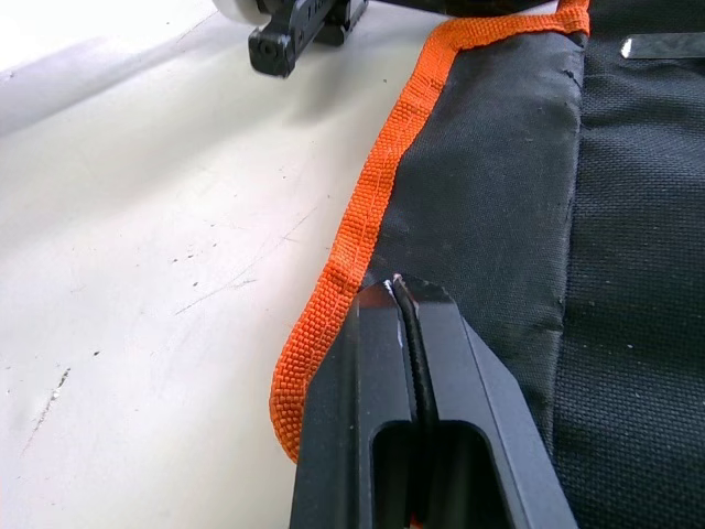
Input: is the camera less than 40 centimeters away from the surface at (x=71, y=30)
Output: Yes
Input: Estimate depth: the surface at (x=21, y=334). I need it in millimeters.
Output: About 119 millimeters from the camera.
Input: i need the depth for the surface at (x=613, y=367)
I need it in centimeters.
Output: Estimated at 8.6 centimeters.
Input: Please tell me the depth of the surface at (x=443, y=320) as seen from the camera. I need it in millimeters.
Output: 71 millimeters.
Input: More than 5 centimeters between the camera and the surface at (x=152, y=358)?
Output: Yes
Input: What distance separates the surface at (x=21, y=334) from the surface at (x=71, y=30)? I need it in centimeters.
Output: Around 19.1 centimeters, point to point.
